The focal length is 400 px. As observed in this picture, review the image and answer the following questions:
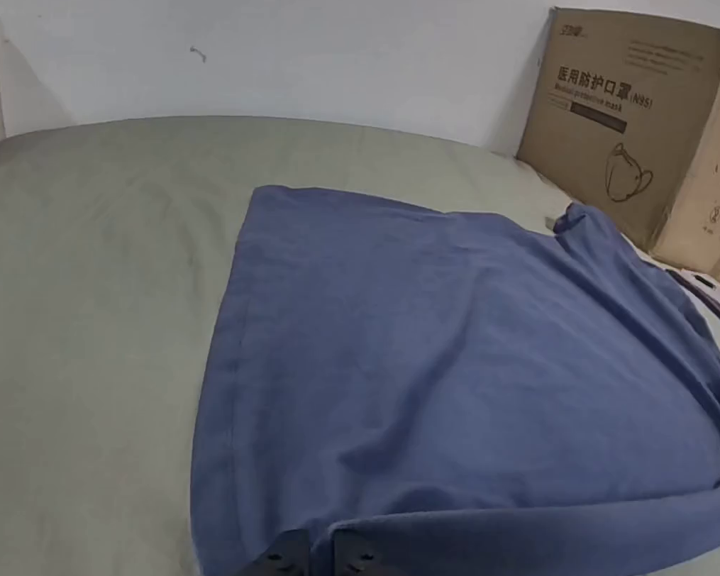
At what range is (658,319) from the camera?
40.1 cm

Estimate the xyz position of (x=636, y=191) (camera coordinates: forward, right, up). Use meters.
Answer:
(0.718, 0.578, 0.225)

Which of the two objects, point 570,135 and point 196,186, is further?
point 570,135

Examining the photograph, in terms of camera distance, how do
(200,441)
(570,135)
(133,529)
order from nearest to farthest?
(133,529) < (200,441) < (570,135)

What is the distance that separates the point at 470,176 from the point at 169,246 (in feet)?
1.931

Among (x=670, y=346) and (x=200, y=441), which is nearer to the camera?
(x=200, y=441)

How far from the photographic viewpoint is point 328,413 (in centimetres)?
21.4

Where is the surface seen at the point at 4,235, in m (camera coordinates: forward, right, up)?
(0.335, -0.392, 0.080)

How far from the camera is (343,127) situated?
971mm

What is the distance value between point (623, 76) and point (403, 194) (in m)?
0.668

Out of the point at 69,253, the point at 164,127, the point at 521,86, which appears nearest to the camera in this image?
the point at 69,253

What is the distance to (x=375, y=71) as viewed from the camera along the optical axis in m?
0.996

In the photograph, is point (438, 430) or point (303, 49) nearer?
point (438, 430)

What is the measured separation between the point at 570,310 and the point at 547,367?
11.2 centimetres

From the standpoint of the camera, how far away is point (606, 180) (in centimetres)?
80.5

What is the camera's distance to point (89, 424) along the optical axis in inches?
7.04

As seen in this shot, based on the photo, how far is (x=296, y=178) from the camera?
1.804ft

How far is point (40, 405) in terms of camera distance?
18.0 cm

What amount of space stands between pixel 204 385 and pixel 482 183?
656mm

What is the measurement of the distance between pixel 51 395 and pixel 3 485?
0.066 m

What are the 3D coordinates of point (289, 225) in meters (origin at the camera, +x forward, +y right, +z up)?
(0.401, -0.069, 0.064)

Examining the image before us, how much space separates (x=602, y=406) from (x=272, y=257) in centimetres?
29.4

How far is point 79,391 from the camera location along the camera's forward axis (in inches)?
7.71
